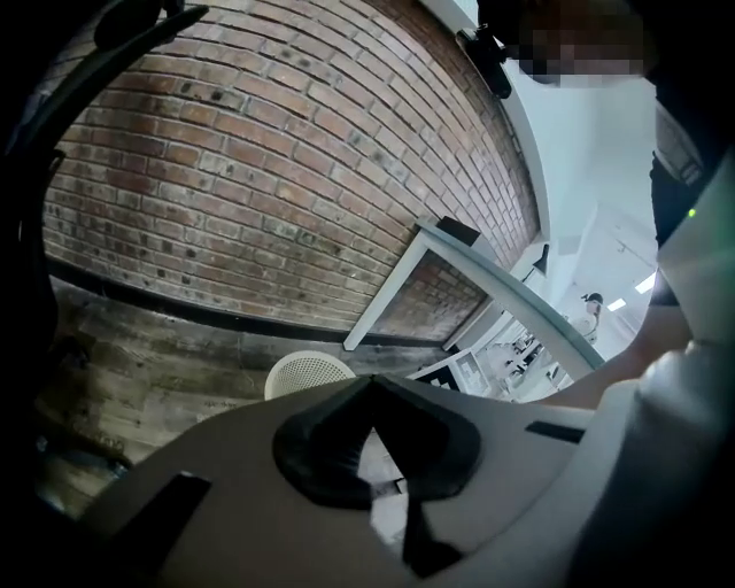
(1) Compare the depth of the bin at <302, 371> and the brick wall at <265, 172>; which is closer to the camera? Tell me briefly.
Solution: The brick wall.
(2) Compare the depth of point <384, 338> and point <453, 165>; which is closer to the camera? Tell me briefly.
Solution: Point <453, 165>.
(3) Compare the depth of point <396, 366> and point <211, 284>; which is closer to the camera? Tell me briefly.
Solution: Point <211, 284>.
(4) Compare the depth of point <271, 319> and point <430, 312>; which is closer to the camera? Tell me briefly.
Solution: Point <271, 319>.
